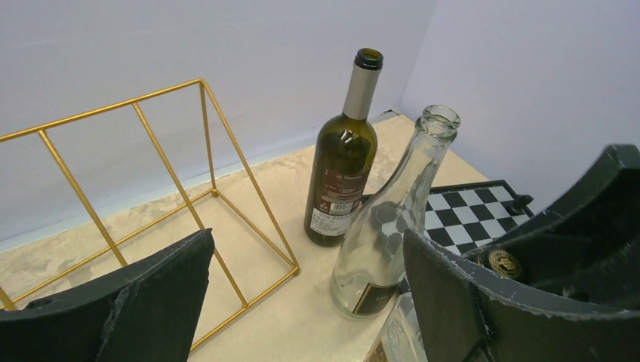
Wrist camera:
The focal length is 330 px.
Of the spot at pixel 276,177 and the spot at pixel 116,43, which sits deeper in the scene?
The spot at pixel 276,177.

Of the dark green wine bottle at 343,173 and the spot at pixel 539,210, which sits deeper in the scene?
The spot at pixel 539,210.

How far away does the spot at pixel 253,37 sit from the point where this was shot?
About 48.6 cm.

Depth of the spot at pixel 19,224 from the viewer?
About 44.7 cm.

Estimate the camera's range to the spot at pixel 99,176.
About 47.4 cm.

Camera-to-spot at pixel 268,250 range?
About 48.1 cm.

